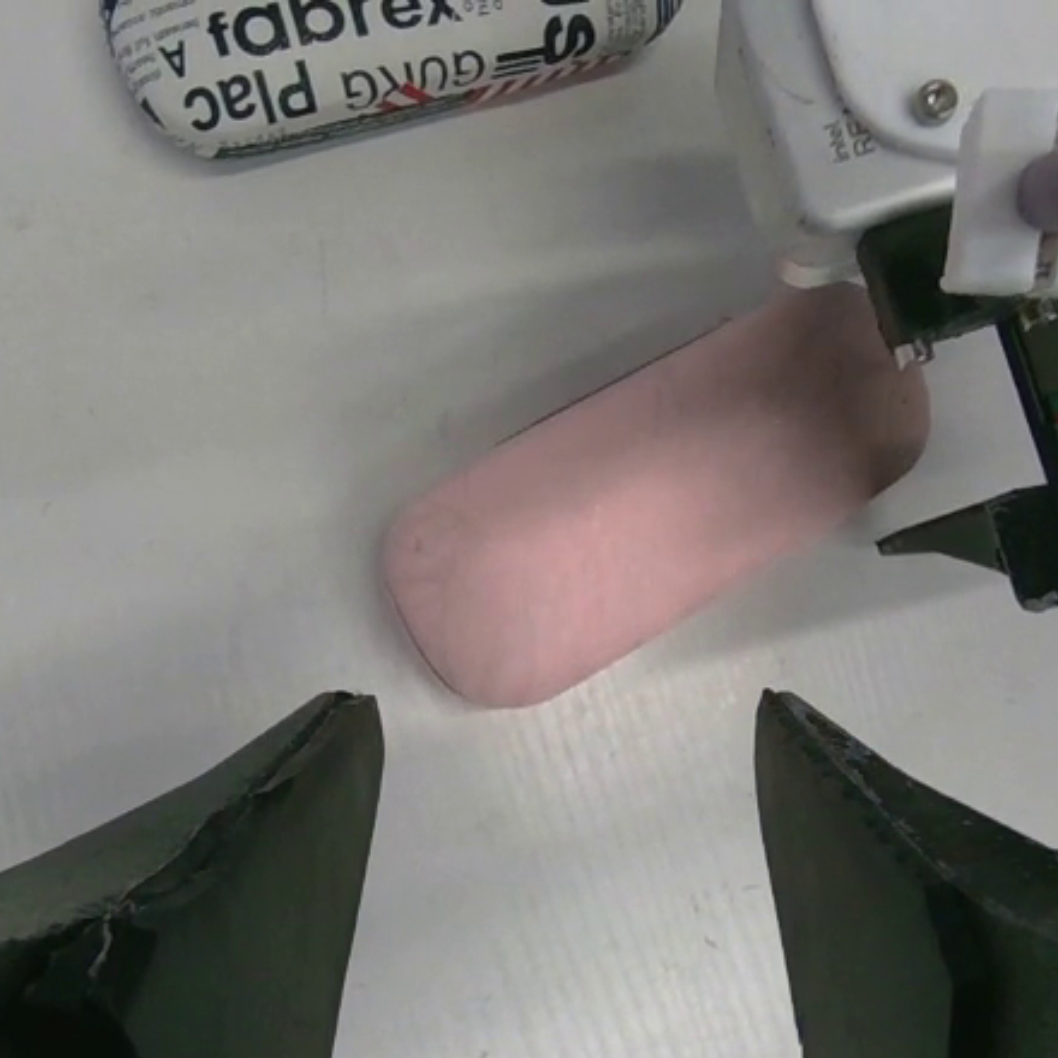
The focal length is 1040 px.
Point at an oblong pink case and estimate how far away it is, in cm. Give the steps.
Position in the image: (727, 455)
Edges: (596, 393), (717, 595)
Apparent size = √((717 - 596)² + (595 - 393)²) = 235 px
Real size ≈ 6.2 cm
Distance from the camera = focal length × real size / apparent size = 1040 × 6.2 / 235 = 27.4 cm
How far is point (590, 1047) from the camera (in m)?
0.270
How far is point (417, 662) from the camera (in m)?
0.273
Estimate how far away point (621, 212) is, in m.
0.303
